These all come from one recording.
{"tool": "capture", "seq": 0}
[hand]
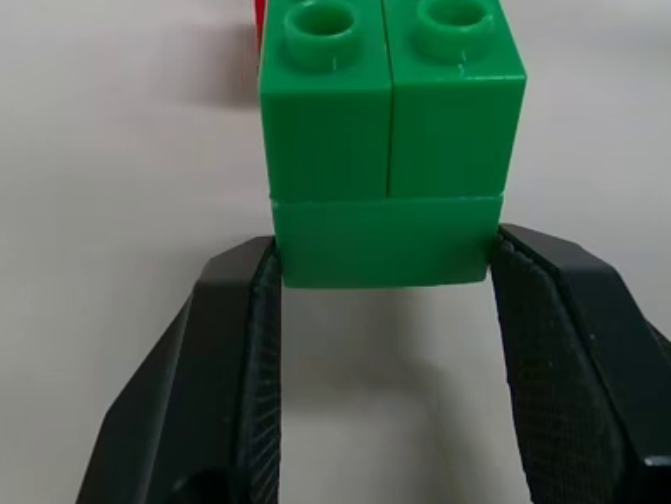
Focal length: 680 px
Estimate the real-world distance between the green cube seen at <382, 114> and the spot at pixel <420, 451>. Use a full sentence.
A string stretched from the green cube seen at <382, 114> to the spot at pixel <420, 451> would measure 50 mm.
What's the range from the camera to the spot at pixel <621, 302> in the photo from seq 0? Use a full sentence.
The depth of the spot at pixel <621, 302> in the photo from seq 0 is 75 mm.
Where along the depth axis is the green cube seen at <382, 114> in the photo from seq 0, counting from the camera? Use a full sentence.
The depth of the green cube seen at <382, 114> in the photo from seq 0 is 88 mm.
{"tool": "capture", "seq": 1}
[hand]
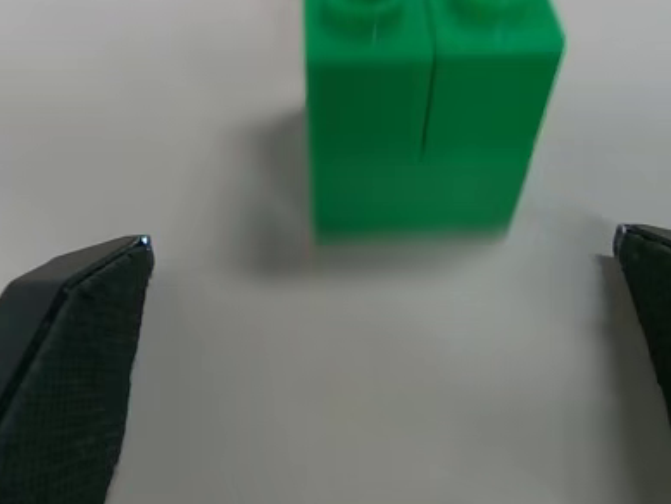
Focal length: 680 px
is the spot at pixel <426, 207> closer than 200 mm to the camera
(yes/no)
yes
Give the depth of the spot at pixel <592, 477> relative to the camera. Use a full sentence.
From where the picture was taken, the spot at pixel <592, 477> is about 83 mm away.
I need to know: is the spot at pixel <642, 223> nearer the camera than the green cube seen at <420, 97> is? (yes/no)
no
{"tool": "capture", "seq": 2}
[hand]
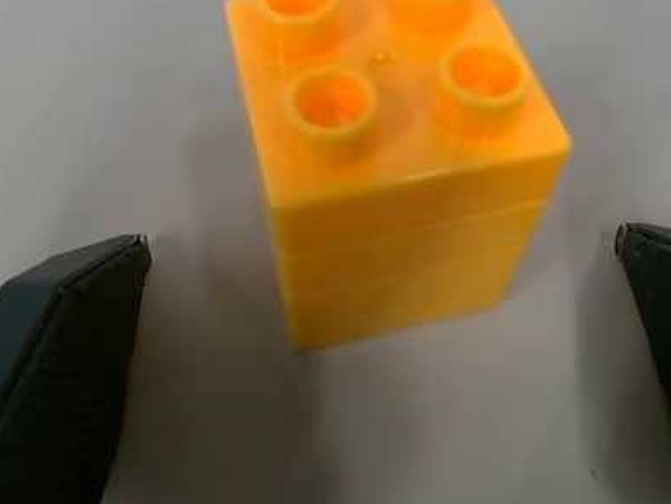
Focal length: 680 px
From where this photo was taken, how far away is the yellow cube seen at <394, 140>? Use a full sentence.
Measured from the camera, the yellow cube seen at <394, 140> is 73 mm away.
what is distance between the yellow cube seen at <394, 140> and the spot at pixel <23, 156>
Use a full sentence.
The 3D distance between the yellow cube seen at <394, 140> and the spot at pixel <23, 156> comes to 71 mm.
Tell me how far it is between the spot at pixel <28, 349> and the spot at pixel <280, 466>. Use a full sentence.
The estimated distance from the spot at pixel <280, 466> to the spot at pixel <28, 349> is 39 mm.
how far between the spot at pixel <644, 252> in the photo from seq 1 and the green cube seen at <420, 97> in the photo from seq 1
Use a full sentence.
From the spot at pixel <644, 252> in the photo from seq 1 to the green cube seen at <420, 97> in the photo from seq 1 it is 39 mm.
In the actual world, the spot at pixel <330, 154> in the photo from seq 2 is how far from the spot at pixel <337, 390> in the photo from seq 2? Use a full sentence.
The estimated distance from the spot at pixel <337, 390> in the photo from seq 2 to the spot at pixel <330, 154> in the photo from seq 2 is 39 mm.
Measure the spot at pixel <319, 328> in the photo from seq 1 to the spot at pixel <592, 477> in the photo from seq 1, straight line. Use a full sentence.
The Euclidean distance from the spot at pixel <319, 328> in the photo from seq 1 to the spot at pixel <592, 477> in the photo from seq 1 measures 39 mm.
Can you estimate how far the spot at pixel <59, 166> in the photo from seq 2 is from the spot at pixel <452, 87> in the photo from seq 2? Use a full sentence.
Going straight from the spot at pixel <452, 87> in the photo from seq 2 to the spot at pixel <59, 166> in the photo from seq 2 covers 71 mm.
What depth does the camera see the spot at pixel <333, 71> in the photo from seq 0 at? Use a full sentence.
The z-distance from the camera to the spot at pixel <333, 71> in the photo from seq 0 is 87 mm.
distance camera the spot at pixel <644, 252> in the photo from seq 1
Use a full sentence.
Measured from the camera, the spot at pixel <644, 252> in the photo from seq 1 is 92 mm away.
